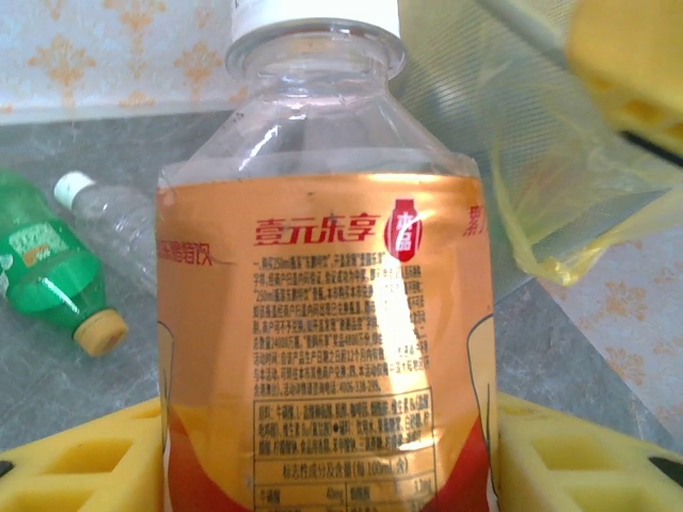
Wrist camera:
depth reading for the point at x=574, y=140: 22 cm
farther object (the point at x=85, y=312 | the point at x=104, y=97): the point at x=104, y=97
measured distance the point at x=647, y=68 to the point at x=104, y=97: 52 cm
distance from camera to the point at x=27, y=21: 38 cm
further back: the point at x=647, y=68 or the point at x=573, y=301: the point at x=573, y=301
